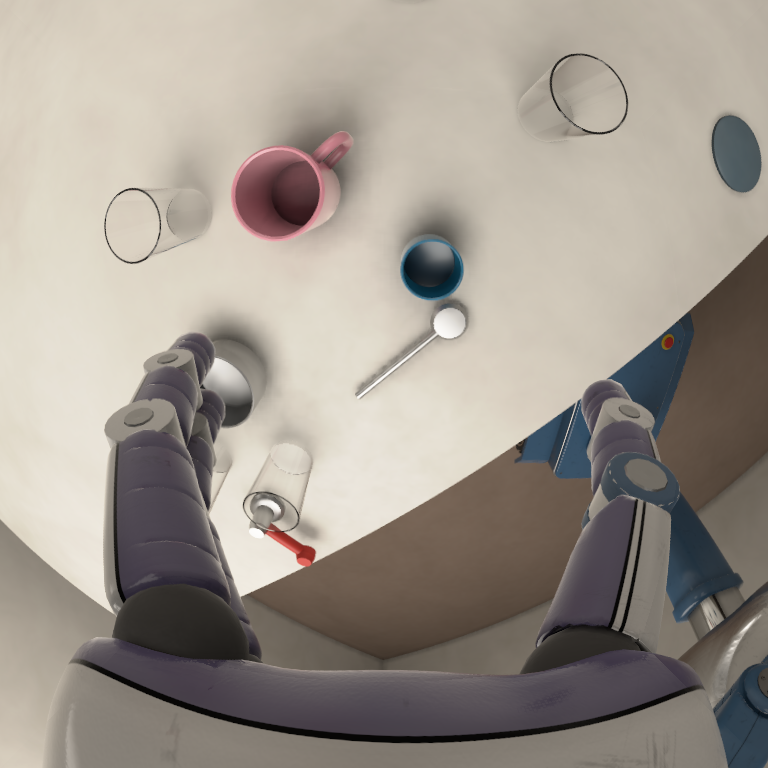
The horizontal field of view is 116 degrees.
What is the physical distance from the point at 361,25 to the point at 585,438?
3.659 ft

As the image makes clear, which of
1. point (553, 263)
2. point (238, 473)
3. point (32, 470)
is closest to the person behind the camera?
point (553, 263)

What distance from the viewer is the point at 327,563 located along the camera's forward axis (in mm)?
1782

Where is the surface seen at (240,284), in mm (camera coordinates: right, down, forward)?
(-166, -115, 408)

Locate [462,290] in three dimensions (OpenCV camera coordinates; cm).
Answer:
(8.6, -10.2, 40.1)

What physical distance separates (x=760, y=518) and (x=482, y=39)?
2.341 m

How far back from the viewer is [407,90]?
302 mm

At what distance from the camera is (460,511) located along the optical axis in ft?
5.084

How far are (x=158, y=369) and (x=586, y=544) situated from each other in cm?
11.2

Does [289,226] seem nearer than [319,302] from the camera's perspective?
Yes

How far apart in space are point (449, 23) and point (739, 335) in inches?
64.89

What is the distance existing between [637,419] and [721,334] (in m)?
1.636

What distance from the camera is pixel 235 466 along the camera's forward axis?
0.540 m

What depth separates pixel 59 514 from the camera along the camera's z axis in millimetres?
687

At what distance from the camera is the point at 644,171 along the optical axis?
314mm

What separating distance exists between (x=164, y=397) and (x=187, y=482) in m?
0.030

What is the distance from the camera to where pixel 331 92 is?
0.305 m

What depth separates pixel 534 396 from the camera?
45.7 centimetres

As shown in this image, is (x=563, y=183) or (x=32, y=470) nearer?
(x=563, y=183)

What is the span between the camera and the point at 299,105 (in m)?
0.312

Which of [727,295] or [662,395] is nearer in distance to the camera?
[662,395]

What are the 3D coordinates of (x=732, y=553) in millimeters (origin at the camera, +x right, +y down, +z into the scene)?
(1794, 873, 1225)

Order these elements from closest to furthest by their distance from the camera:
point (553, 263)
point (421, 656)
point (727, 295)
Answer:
point (553, 263) < point (727, 295) < point (421, 656)
